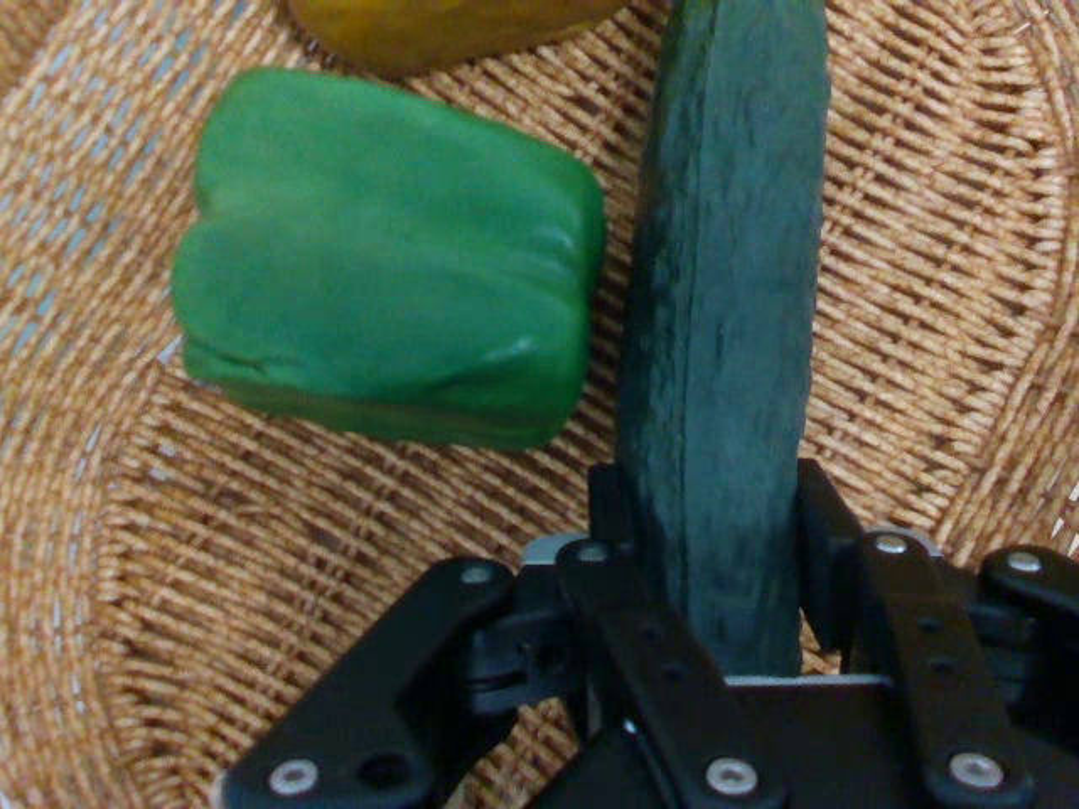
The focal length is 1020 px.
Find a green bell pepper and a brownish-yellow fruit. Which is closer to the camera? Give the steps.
Green bell pepper: at (388, 289), depth ≈ 18.9 cm
Brownish-yellow fruit: at (430, 26), depth ≈ 23.1 cm
Compare the depths: 18.9 < 23.1
Answer: green bell pepper
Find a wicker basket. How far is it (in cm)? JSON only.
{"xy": [220, 558], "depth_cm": 23.6}
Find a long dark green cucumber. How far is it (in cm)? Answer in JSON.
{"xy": [724, 319], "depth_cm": 17.6}
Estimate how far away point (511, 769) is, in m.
0.23
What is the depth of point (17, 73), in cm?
24.7
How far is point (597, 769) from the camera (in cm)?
10.6
